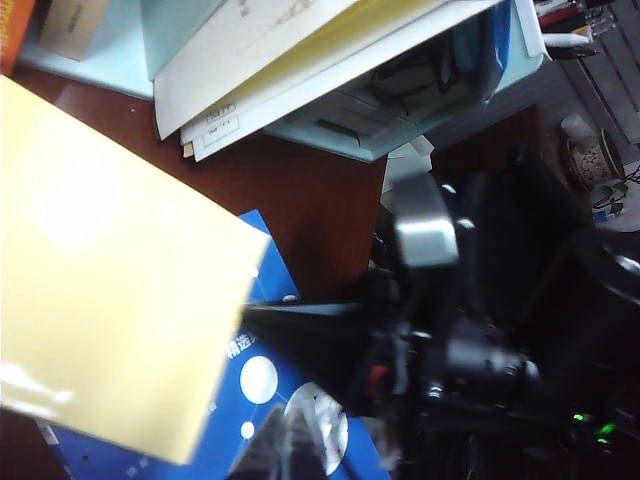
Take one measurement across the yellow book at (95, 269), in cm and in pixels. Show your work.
True span ≈ 13.6 cm
Edge pixels: (45, 418), (135, 155)
Span in pixels = √((135 − 45)² + (418 − 155)²) = 278 px
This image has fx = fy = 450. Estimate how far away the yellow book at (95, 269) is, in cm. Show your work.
Distance from the camera = focal length × true span ÷ span in pixels = 450 × 13.6 ÷ 278 = 22.0 cm
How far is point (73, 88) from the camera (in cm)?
27.2
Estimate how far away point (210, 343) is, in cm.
25.0
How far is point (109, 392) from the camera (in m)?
0.21
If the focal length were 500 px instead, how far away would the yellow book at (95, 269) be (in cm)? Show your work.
Distance from the camera = focal length × true span ÷ span in pixels = 500 × 13.6 ÷ 278 = 24.5 cm
